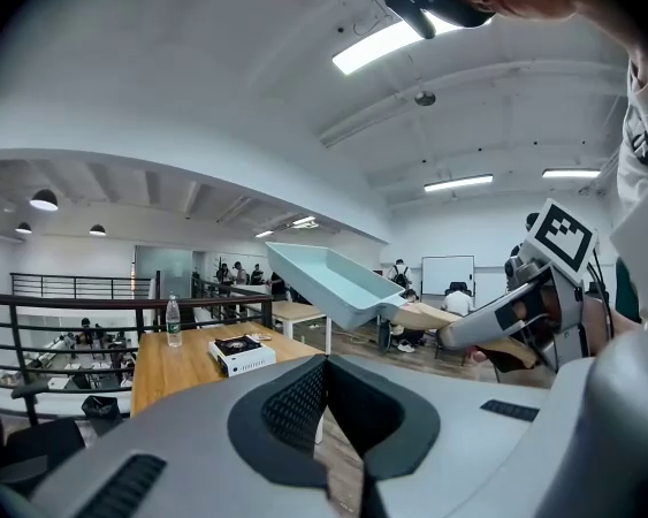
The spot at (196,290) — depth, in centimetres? 548.2 centimetres.
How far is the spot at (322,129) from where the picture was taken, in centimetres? 250.3 centimetres.
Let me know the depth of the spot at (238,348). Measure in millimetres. 801 millimetres.
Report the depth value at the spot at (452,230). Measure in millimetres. 3616 millimetres.
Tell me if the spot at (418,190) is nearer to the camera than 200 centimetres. No.
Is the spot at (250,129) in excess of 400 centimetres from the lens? No.
